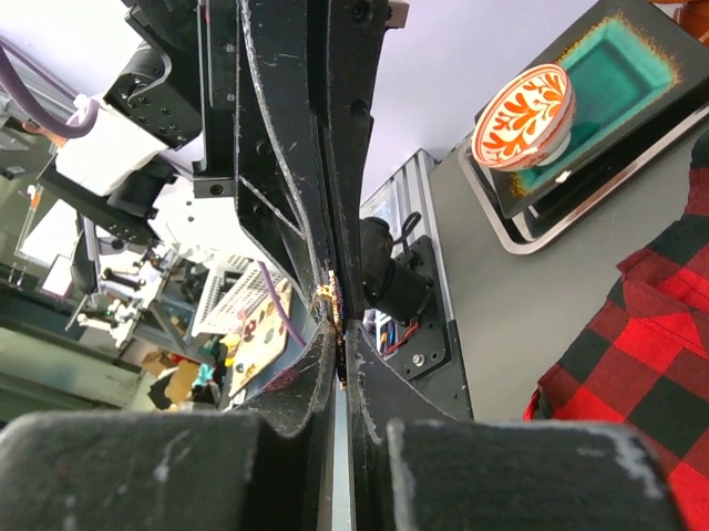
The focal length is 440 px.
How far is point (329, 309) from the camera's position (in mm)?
148

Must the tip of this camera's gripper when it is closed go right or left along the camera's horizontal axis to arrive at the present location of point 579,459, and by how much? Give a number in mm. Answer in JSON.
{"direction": "right", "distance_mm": 21}

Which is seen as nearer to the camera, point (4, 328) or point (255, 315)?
point (255, 315)

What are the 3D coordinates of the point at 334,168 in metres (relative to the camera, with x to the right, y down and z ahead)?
(-0.007, -0.036, 0.154)

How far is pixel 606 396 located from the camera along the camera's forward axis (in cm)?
31.0

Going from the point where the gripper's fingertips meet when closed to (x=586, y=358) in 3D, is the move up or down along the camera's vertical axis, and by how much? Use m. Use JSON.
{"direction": "down", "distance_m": 0.049}

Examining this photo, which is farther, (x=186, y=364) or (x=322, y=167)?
(x=186, y=364)

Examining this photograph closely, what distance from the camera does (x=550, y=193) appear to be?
445 millimetres

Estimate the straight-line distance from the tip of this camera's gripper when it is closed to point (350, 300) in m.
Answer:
0.010

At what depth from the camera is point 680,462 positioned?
0.848 ft

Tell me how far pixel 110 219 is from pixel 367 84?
40.1cm

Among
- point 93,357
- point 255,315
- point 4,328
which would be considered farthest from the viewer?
point 93,357

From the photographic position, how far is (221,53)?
0.519 ft

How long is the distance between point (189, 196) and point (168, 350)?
366.7cm

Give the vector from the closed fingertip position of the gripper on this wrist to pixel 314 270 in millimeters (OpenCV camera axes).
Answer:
(-10, -20, 4)

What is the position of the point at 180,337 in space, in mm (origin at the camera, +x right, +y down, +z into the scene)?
(-1475, 583, 3662)

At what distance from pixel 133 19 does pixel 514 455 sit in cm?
27.6

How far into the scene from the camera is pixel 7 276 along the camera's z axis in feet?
13.849

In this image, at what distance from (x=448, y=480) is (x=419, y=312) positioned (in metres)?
0.491

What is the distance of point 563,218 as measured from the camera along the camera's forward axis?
0.404m

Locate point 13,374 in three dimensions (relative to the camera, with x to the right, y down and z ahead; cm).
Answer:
(-364.4, 112.8, 459.2)

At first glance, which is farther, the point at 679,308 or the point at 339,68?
the point at 679,308

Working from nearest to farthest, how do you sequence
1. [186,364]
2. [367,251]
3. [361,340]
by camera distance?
[361,340], [367,251], [186,364]

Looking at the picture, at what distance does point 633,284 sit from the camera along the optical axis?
1.035 feet

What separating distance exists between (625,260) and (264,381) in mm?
647

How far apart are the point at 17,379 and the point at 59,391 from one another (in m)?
0.417

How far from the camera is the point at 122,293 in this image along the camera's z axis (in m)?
3.051
